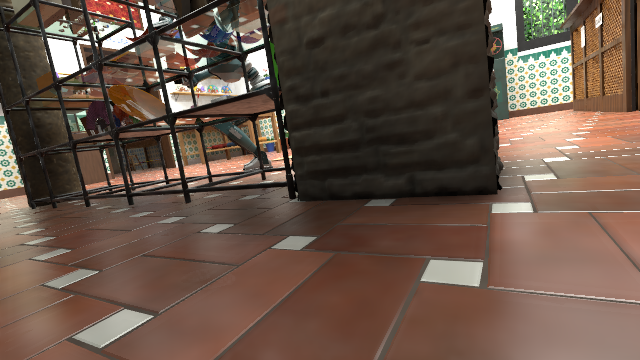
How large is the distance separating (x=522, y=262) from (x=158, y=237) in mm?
682

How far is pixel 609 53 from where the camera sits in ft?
8.607

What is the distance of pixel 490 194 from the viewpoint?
0.627m

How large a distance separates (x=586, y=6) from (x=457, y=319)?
4157 mm

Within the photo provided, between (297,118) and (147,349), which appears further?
(297,118)

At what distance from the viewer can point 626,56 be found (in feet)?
7.395

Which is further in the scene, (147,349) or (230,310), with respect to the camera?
(230,310)

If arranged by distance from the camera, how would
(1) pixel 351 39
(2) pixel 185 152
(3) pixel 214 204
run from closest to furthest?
(1) pixel 351 39, (3) pixel 214 204, (2) pixel 185 152

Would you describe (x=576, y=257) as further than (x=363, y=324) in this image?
Yes

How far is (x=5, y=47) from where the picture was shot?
188.6 centimetres

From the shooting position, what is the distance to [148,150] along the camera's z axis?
9887 millimetres

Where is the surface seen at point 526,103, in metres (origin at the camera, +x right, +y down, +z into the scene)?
(3.231, -1.197, 4.896)

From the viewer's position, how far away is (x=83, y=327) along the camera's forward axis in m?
0.343

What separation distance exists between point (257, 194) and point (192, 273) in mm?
653

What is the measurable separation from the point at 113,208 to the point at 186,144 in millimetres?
5464

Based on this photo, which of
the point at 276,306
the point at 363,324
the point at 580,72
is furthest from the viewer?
the point at 580,72

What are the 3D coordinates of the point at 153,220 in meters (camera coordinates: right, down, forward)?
(-0.485, 0.118, 0.911)

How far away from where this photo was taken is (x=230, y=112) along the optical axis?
1306 millimetres

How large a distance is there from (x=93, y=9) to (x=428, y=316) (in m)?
6.718

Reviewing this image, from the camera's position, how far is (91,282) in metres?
0.478

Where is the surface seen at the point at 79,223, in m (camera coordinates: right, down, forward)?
(-0.819, 0.148, 1.065)

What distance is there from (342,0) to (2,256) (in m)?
0.998

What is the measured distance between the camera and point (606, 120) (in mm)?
1901
